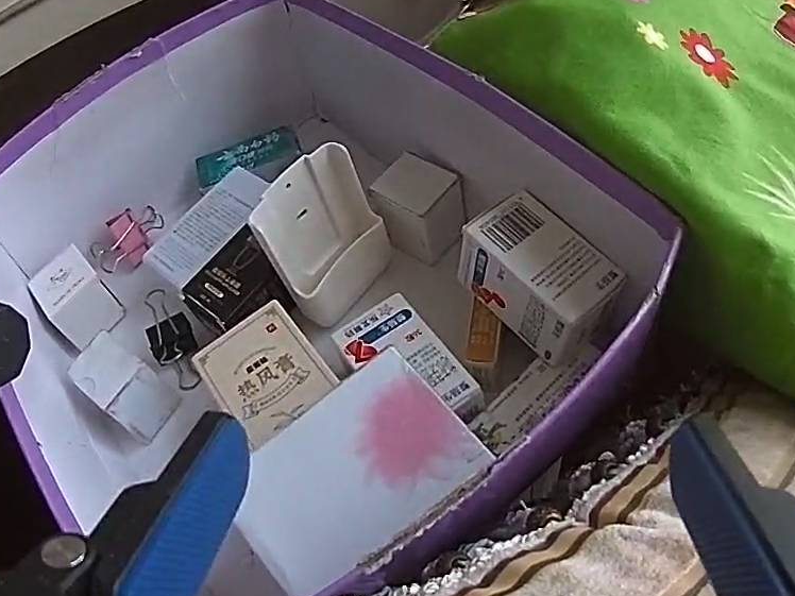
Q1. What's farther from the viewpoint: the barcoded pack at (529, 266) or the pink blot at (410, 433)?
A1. The barcoded pack lies farther out.

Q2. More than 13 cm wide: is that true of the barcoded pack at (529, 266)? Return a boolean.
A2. False

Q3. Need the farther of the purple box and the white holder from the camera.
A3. The purple box.

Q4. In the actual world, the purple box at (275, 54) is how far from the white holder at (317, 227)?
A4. Looks like 14.7 cm.

